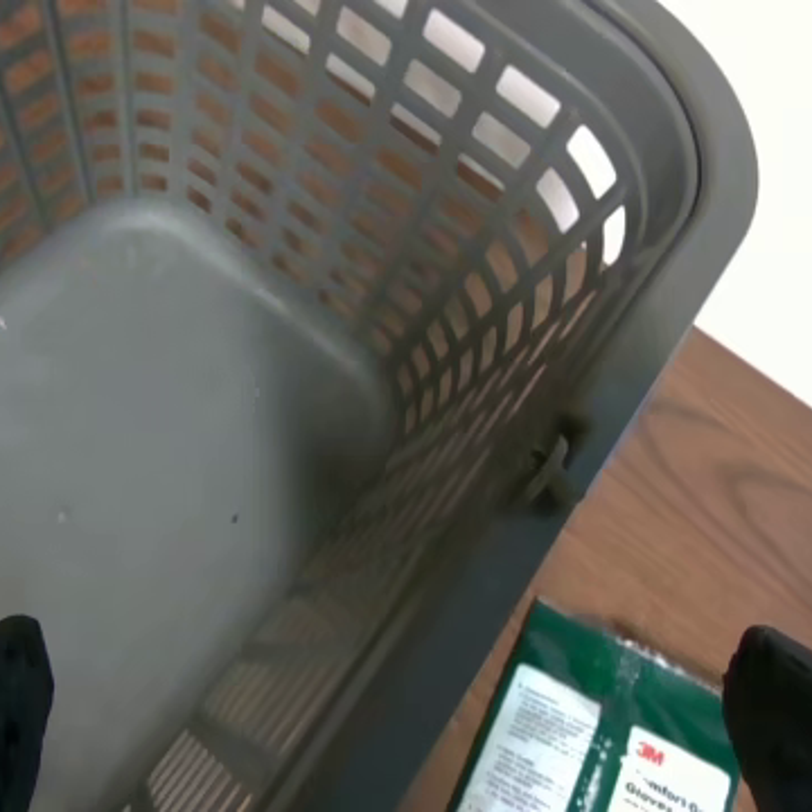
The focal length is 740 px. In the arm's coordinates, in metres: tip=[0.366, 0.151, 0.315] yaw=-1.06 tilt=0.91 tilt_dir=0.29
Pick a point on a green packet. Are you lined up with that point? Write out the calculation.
Green packet: pixel (603, 740)
Going straight down, the gripper lands at: (217, 718)
Offset right in the image ≈ 0.209 m
Offset up in the image ≈ -0.008 m
Image right, in the arm's axes = (cos(yaw), sin(yaw)) = (cos(-1.06), sin(-1.06)) = (0.489, -0.872)
Image up, in the arm's axes = (-sin(yaw), cos(yaw)) = (0.872, 0.489)
Move = offset right × image right + offset up × image up = 0.209 × (0.489, -0.872) + (-0.008) × (0.872, 0.489) = (0.095, -0.186) m
Target = tip + move = (0.366, 0.151) + (0.095, -0.186) = (0.461, -0.035) m
Distance to move = √(0.095² + (-0.186)²) = 0.209 m
Lined up (within 0.02 m)? 0.209 ≥ 0.02, so no
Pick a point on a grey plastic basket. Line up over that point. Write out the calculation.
Grey plastic basket: pixel (352, 217)
Going straight down, the gripper lands at: (217, 718)
Offset right in the image ≈ 0.037 m
Offset up in the image ≈ 0.235 m
Image right, in the arm's axes = (cos(yaw), sin(yaw)) = (cos(-1.06), sin(-1.06)) = (0.489, -0.872)
Image up, in the arm's axes = (-sin(yaw), cos(yaw)) = (0.872, 0.489)
Move = offset right × image right + offset up × image up = 0.037 × (0.489, -0.872) + 0.235 × (0.872, 0.489) = (0.223, 0.083) m
Target = tip + move = (0.366, 0.151) + (0.223, 0.083) = (0.589, 0.234) m
Distance to move = √(0.223² + 0.083²) = 0.238 m
Lined up before the move (within 0.02 m)? 0.238 ≥ 0.02, so no
